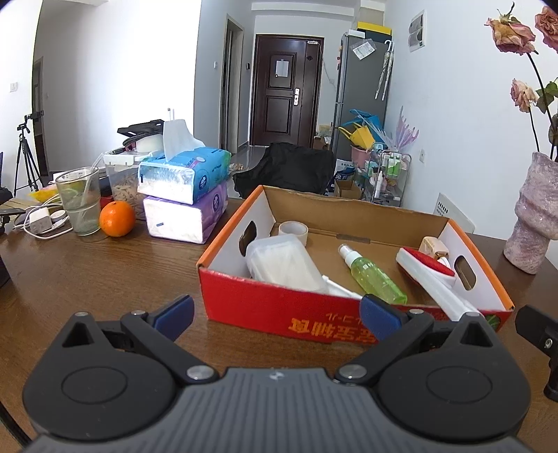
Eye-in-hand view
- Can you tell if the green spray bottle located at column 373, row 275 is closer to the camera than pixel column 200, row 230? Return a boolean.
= true
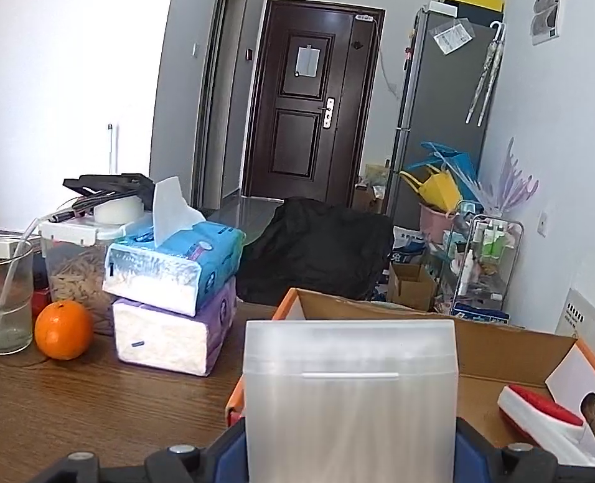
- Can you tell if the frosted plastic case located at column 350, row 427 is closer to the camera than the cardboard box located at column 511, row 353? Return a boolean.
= true
